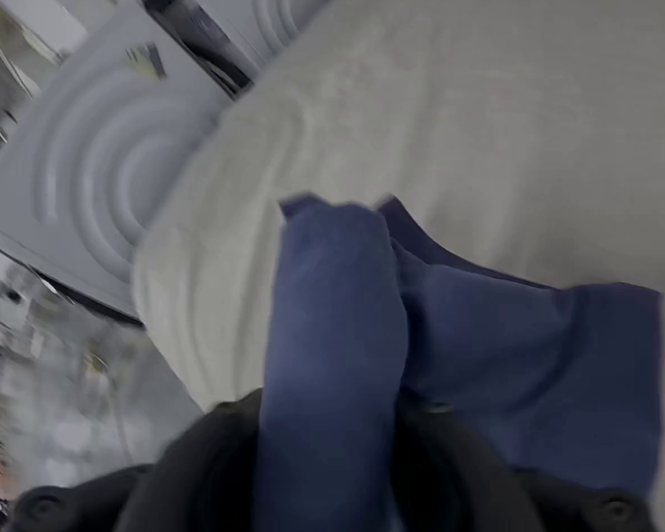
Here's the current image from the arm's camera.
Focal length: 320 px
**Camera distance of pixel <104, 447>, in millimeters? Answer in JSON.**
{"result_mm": 1407}

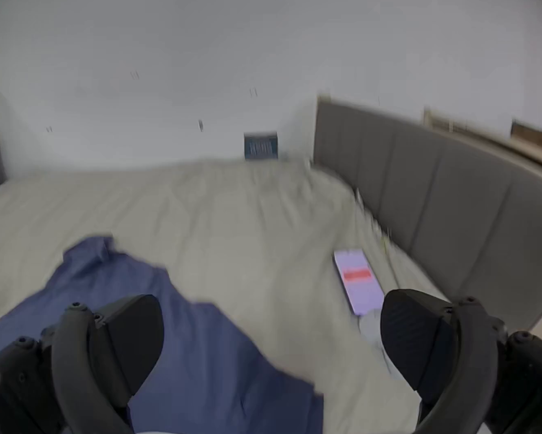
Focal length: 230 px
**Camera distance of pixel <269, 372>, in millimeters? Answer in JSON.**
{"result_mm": 312}

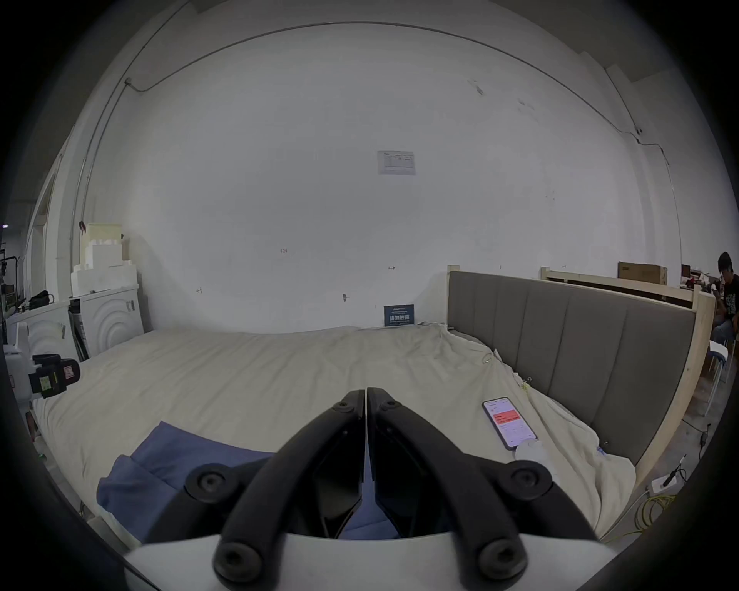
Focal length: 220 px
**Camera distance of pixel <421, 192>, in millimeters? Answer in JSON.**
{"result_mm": 1176}

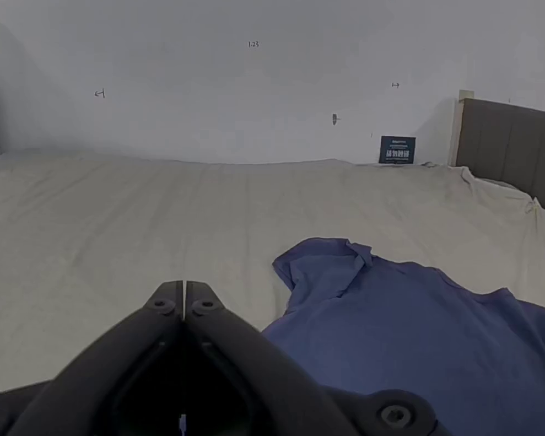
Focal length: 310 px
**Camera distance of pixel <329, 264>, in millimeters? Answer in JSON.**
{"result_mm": 561}

